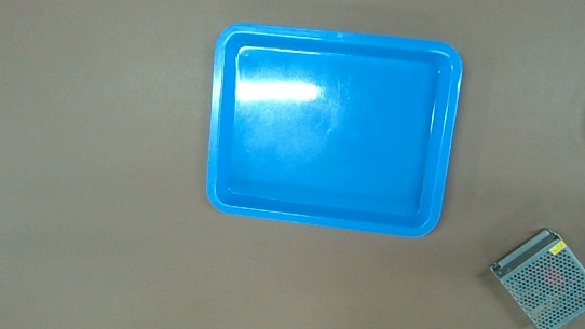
Planning a pinch grasp: is the blue tray narrower than the 14 cm finger gap? Reply YES or NO.
Answer: NO
Quick one: depth of the blue tray? Answer in a sentence.
Answer: Relative to the camera, the blue tray sits at a depth of 60.1 cm.
